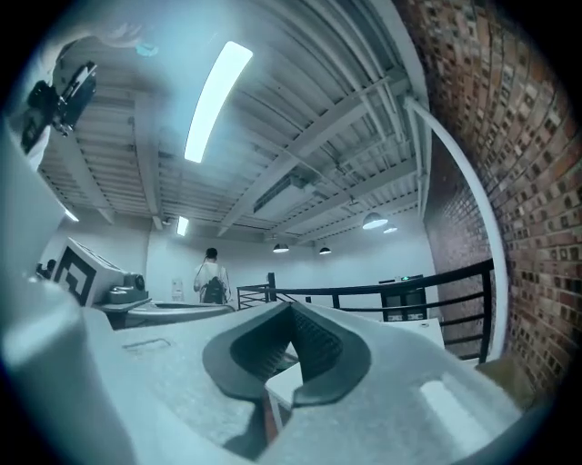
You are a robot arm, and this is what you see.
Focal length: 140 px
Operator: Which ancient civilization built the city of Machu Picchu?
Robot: The Inca civilization
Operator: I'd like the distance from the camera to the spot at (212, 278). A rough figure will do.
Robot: ~1.7 metres.
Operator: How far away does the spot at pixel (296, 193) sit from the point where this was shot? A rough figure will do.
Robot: ~2.6 metres.
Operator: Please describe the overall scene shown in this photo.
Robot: The photo is a wide-angle, bluish view of an indoor space with pale walls, a brick wall on the right and exposed beams overhead. A person stands in the background with their back to the camera, and a dark railing runs across the right side. Part of a gripper with dark jaws occupies the foreground.
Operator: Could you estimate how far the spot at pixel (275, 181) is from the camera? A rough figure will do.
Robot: ~2.2 metres.
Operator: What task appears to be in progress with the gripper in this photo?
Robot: No specific task is clear; the gripper does not appear to be holding anything.
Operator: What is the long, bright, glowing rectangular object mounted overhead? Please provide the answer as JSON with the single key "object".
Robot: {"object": "ceiling light"}
